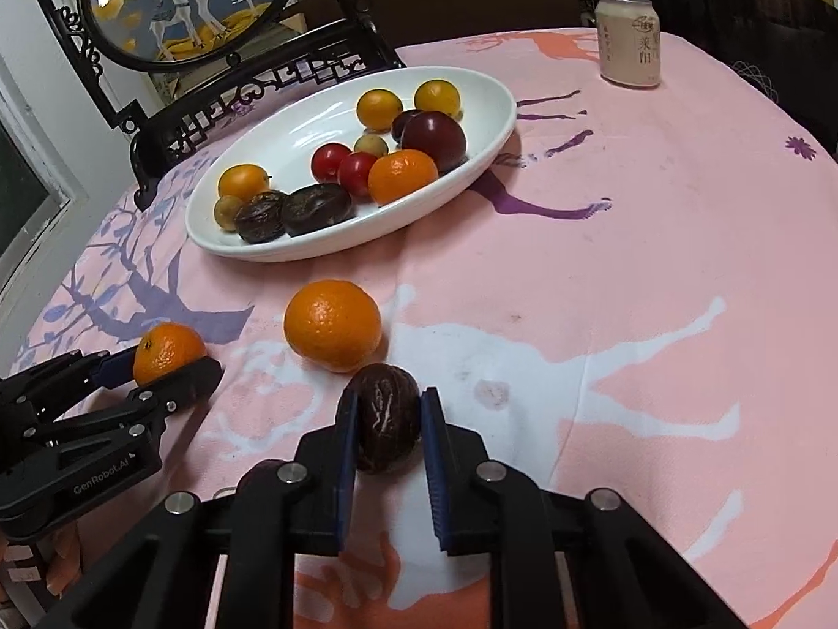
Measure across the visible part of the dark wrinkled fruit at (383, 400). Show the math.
Real size ≈ 3.6 cm
Edge pixels: (378, 363), (394, 465)
Size in the image = √((394 − 378)² + (465 − 363)²) = 103 px
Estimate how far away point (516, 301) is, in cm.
16.2
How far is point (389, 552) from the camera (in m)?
0.11
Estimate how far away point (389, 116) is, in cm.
27.6
